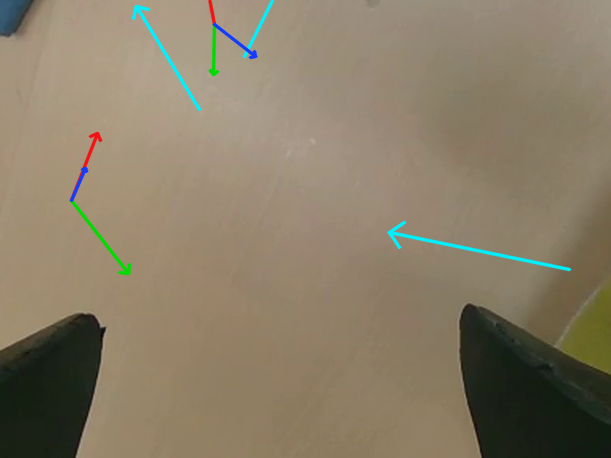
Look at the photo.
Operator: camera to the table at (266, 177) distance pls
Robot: 27.9 cm.
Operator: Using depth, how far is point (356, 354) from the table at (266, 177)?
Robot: 9.2 cm.
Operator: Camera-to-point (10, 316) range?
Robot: 36.7 cm.
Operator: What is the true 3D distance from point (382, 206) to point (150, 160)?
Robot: 11.5 cm.
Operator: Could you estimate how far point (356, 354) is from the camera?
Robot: 28.9 cm.
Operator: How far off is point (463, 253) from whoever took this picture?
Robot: 25.6 cm.
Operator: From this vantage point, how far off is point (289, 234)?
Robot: 28.3 cm.
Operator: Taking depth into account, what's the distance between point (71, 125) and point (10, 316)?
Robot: 13.3 cm.
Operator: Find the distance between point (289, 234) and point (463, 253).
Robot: 7.7 cm.
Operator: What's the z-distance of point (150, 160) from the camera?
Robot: 29.9 cm.
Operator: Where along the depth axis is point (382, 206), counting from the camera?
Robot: 26.4 cm.
